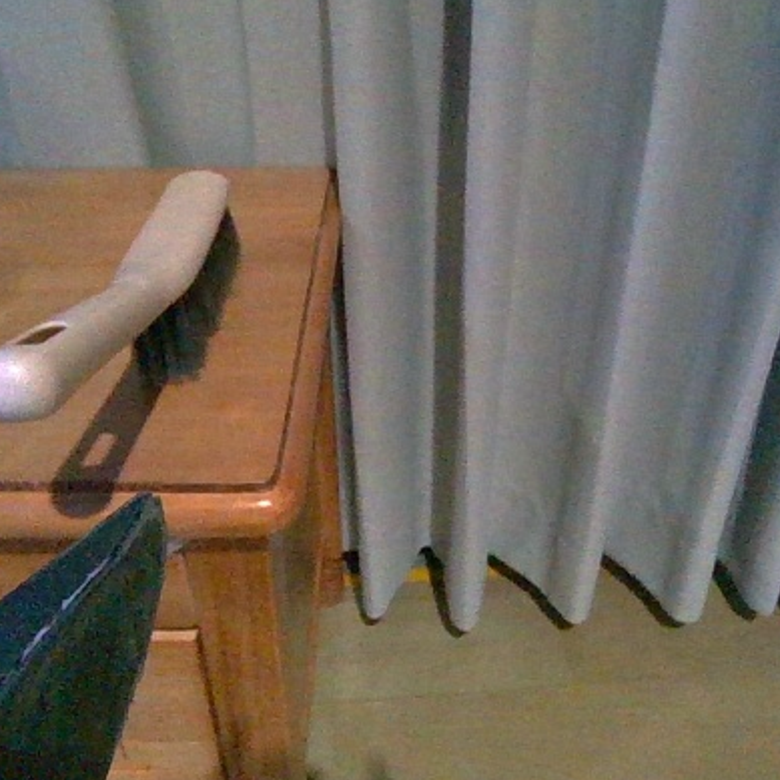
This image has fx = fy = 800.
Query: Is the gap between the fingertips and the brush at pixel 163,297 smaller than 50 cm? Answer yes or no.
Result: Yes.
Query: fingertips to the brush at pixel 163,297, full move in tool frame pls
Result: 12.6 cm to the left, 9.3 cm down, 25.0 cm forward.
